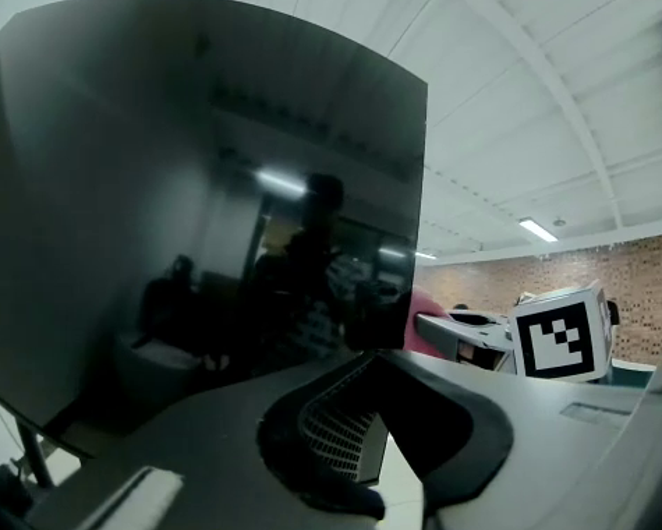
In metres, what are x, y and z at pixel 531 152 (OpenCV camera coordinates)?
(1.974, -1.091, 1.329)

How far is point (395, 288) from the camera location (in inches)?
9.66

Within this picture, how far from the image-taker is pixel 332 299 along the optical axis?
22.0 centimetres

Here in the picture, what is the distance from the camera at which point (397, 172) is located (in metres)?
0.252

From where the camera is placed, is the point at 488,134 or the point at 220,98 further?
the point at 488,134

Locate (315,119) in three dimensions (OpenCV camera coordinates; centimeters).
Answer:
(-2.4, -17.3, 21.9)

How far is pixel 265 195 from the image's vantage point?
0.203 metres

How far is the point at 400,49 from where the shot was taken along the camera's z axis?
94.1 centimetres

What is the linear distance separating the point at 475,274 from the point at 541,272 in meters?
1.516

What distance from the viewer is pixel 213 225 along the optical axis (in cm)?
18.9

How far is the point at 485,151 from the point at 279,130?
2358mm

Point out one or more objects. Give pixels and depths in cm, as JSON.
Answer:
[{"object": "screen", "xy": [201, 200], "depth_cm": 18.5}]

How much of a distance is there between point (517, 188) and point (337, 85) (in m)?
3.016

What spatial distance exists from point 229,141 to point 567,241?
4903 mm

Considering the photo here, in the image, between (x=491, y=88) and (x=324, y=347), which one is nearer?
(x=324, y=347)

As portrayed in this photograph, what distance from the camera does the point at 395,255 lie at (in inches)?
9.72

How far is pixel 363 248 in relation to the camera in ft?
0.767

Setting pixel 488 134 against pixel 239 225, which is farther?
pixel 488 134
